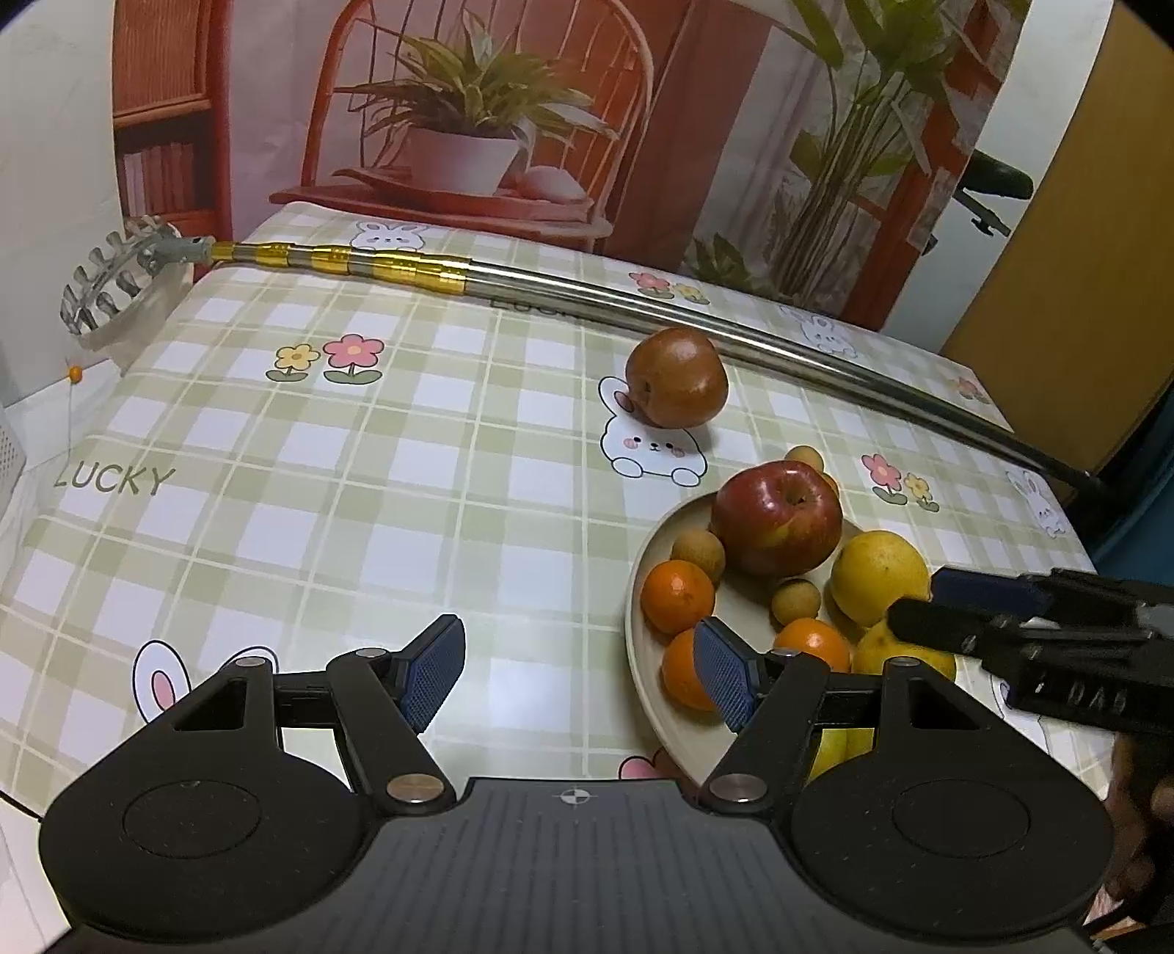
Operator: If the image is rotated 180 degrees, which side of the red apple does the potted plant end up on: right or left?
a. left
b. right
Robot: b.
Operator: To drag the brown round fruit @ x=677, y=376 away from the potted plant, should I pull it rightward in the picture?
a. no
b. yes
Robot: b.
Operator: Which side of centre would the red apple appear on in a copy of this photo wrongly mirrored left-to-right once, right or left?
a. left
b. right
Robot: a.
Operator: If a printer prints this photo starting from its top edge, which of the red apple or the potted plant gets printed first?
a. the potted plant
b. the red apple
Robot: a.
Operator: Scanning upward from the bottom edge of the image, which of the potted plant or the brown round fruit @ x=677, y=376 do you hit first?
a. the potted plant
b. the brown round fruit
Robot: b.
Operator: If this were one lens of a stereo pair, which would show the larger disparity between left and right images: the potted plant or the red apple?
a. the potted plant
b. the red apple
Robot: b.
